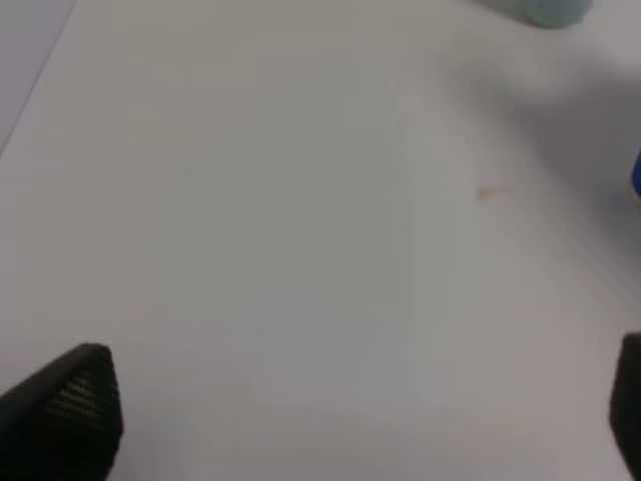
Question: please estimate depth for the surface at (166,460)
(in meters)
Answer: 0.31 meters

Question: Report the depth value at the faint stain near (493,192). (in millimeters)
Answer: 424 millimeters

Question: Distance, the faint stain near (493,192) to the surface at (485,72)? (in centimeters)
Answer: 13 centimeters

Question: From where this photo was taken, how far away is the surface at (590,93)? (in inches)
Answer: 19 inches

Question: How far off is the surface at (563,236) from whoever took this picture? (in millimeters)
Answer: 401 millimeters

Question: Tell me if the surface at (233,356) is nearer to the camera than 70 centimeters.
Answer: Yep

